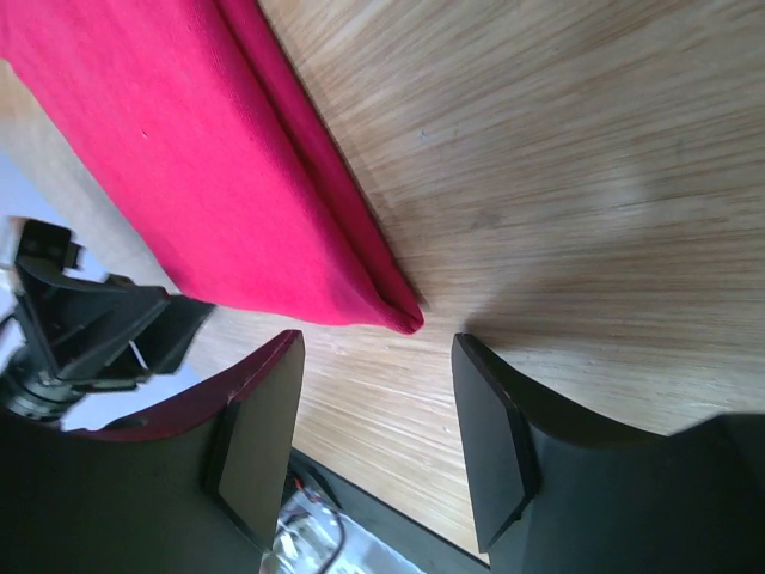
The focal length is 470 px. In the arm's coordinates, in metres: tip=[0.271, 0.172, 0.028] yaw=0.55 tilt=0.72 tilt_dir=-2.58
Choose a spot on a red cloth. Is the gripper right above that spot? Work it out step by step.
Red cloth: at (176, 96)
Where the gripper would land: (389, 329)
Gap right in the picture ≈ -0.088 m
Gap up in the picture ≈ 0.049 m
Picture right, in the arm's axes = (cos(yaw), sin(yaw)) = (cos(0.55), sin(0.55)) = (0.853, 0.523)
Picture up, in the arm's axes = (-sin(yaw), cos(yaw)) = (-0.523, 0.853)
Move = gap right × picture right + gap up × picture up = -0.088 × (0.853, 0.523) + 0.049 × (-0.523, 0.853) = (-0.101, -0.004) m
Target = tip + move = (0.271, 0.172) + (-0.101, -0.004) = (0.170, 0.168) m
Length of the move = √((-0.101)² + (-0.004)²) = 0.101 m
Lined up (within 0.02 m)? 0.101 ≥ 0.02, so no
